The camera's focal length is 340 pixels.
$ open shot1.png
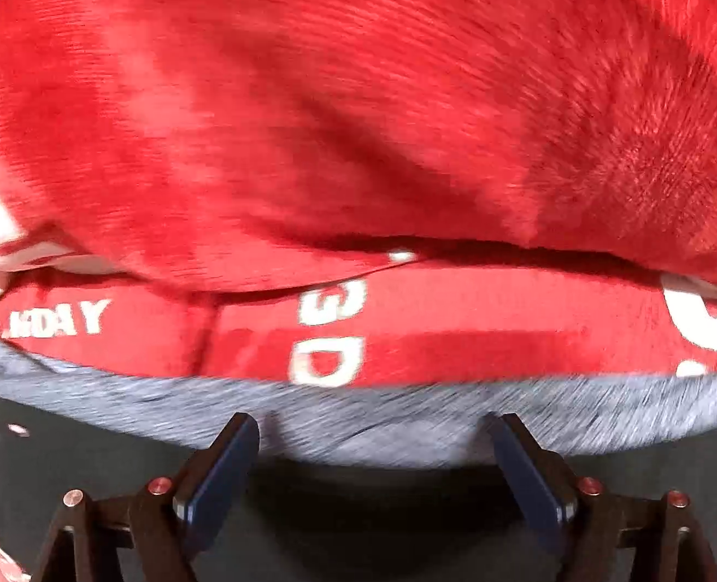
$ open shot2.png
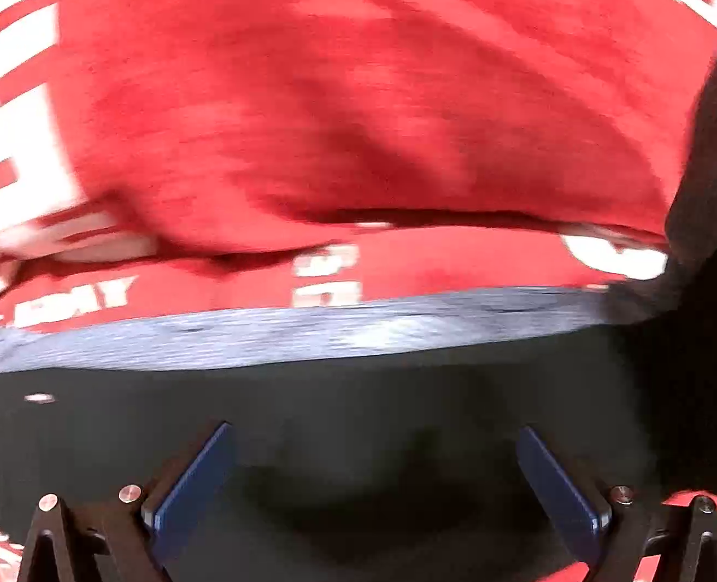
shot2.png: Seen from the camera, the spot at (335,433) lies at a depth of 174 millimetres.
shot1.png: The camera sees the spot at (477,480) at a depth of 105 millimetres.
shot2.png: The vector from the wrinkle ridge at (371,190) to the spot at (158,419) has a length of 187 millimetres.
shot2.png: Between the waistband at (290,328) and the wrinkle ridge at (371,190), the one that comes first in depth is the wrinkle ridge.
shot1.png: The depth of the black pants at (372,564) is 97 millimetres.
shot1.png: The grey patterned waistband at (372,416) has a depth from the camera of 119 millimetres.
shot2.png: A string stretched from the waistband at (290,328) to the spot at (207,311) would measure 61 millimetres.
